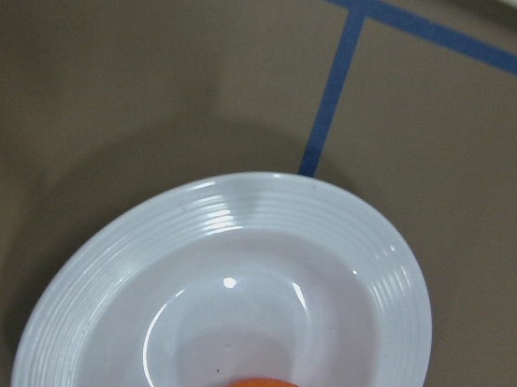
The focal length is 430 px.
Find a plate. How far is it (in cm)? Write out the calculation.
Location: (241, 275)
Opposite edges: (53, 280), (423, 280)
Size in pixels = 423 - 53 = 370 px
Real size ~ 18.6 cm
Depth = focal length * real size / size in pixels = 430 * 18.6 / 370 = 21.6 cm
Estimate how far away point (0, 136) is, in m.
0.201
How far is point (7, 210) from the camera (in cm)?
20.8
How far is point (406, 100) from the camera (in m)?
0.244
